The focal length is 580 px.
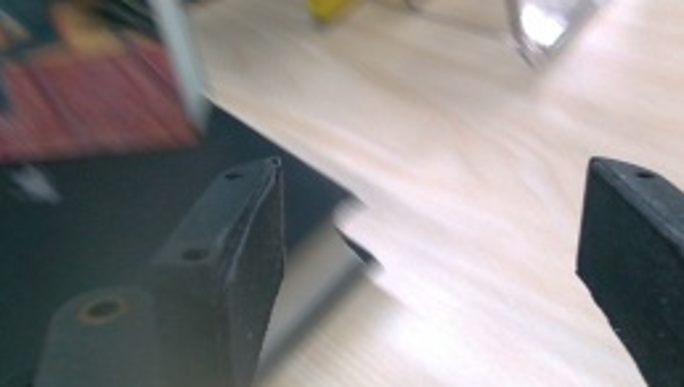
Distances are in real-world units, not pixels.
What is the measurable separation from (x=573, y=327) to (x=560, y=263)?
22mm

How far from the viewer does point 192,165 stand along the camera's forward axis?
0.656ft

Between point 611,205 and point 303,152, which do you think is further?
point 303,152

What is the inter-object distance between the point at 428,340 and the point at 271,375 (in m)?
0.05

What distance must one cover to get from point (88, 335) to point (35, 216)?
0.16 meters

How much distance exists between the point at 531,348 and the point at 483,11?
17.2 cm

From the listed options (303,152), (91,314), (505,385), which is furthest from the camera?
(303,152)

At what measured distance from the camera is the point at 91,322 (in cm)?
6.7

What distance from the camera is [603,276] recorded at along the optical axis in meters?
0.09

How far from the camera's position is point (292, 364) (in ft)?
0.63

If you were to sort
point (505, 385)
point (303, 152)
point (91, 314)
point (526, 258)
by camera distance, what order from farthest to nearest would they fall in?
point (303, 152), point (526, 258), point (505, 385), point (91, 314)

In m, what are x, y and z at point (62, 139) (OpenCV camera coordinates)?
(-0.106, -0.021, 0.226)

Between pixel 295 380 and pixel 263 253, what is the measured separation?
0.11m

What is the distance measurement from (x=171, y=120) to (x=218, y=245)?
15.1cm

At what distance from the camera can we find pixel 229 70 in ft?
0.98

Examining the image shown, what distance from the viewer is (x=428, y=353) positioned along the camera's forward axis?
0.18m

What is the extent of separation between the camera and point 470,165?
0.725ft

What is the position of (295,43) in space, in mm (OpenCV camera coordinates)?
(-23, -78, 298)

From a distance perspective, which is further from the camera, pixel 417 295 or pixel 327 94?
pixel 327 94

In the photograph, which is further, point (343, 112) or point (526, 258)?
point (343, 112)

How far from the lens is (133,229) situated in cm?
18.9

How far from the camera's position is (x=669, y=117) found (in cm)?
21.1

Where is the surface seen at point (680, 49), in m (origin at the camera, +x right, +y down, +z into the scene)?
(0.143, -0.061, 0.231)
